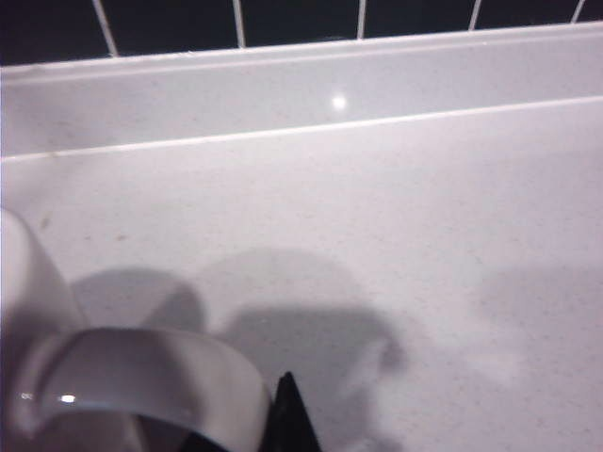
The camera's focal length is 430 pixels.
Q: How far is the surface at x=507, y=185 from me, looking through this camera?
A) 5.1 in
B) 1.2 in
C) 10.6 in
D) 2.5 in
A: C
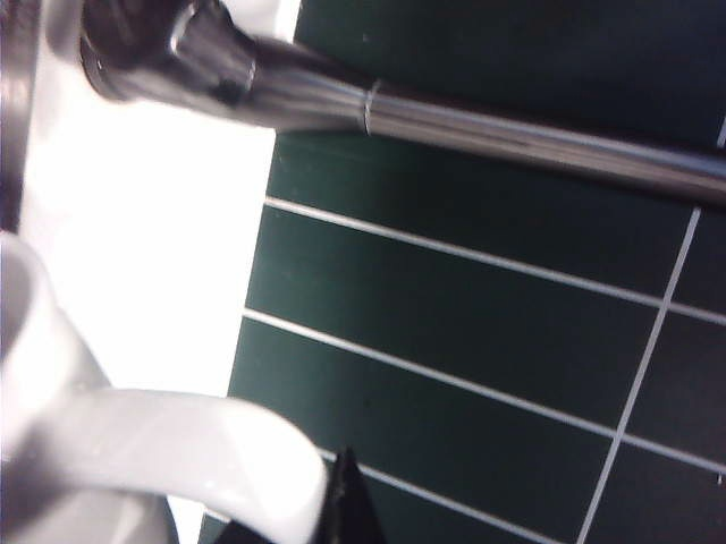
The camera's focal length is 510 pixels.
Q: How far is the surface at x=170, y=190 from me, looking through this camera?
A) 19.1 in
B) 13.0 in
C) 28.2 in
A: B
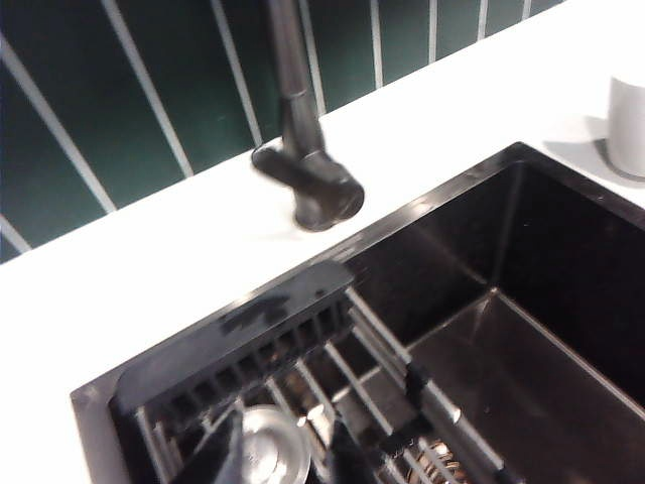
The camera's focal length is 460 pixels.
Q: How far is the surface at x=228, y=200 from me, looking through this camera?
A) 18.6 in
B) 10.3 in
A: A
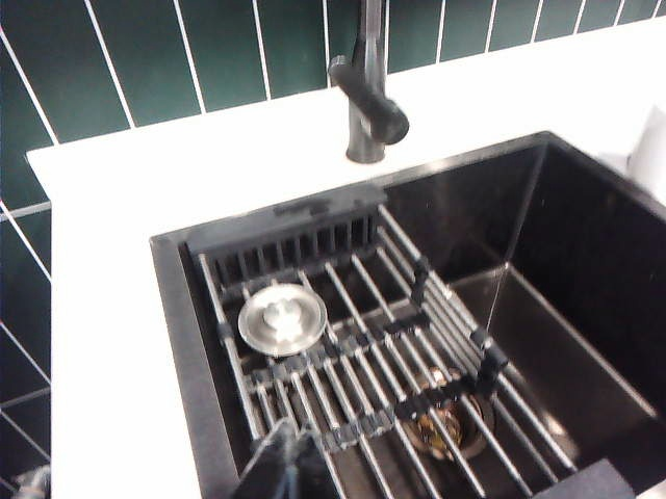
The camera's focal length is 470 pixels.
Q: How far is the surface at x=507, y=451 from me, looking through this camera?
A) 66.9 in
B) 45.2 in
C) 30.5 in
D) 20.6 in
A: D
